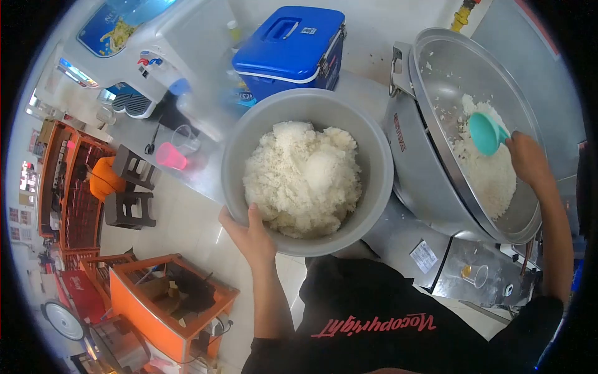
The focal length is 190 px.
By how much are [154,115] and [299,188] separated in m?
0.858

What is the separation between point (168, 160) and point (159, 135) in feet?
0.982

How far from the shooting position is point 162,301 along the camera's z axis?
108.4 cm

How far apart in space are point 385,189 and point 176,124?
92.4cm

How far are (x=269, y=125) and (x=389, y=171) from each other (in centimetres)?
31.7

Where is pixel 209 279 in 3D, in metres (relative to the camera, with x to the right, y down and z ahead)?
(-0.716, 0.698, 1.295)

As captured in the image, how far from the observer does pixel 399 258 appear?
53.7cm

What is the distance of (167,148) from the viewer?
1.760ft

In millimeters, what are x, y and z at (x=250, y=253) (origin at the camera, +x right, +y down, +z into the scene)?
(-86, 109, 320)

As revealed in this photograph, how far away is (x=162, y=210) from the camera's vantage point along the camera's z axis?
1463 millimetres

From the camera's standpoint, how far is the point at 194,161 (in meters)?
0.657

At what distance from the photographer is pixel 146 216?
146.4 centimetres

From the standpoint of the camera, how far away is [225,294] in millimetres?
1249

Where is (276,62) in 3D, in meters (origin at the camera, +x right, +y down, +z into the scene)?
(-0.051, -0.291, 0.356)

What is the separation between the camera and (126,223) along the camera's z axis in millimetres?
1488

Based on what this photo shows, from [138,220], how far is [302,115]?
2.026m

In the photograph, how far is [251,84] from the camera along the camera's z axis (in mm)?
433
